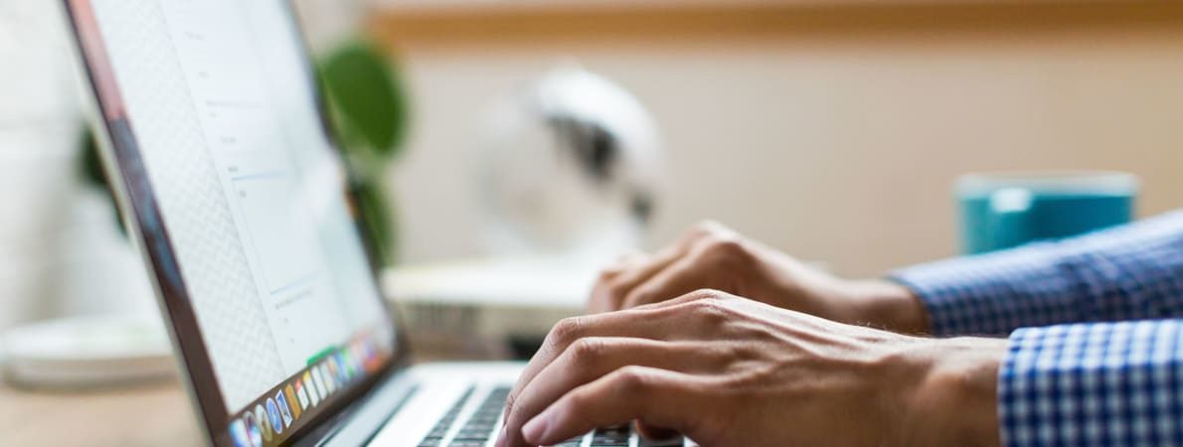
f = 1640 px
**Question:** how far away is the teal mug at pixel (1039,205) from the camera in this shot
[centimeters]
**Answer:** I'd say 110.8 cm.

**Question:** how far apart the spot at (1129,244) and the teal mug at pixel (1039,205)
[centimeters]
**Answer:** It comes to 9.9 cm.

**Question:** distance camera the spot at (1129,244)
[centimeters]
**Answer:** 101.7 cm or so.

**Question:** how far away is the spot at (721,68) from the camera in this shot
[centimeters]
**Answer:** Maybe 164.1 cm.

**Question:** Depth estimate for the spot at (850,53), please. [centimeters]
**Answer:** Close to 160.9 cm.

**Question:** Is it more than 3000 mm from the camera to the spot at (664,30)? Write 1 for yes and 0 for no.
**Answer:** 0

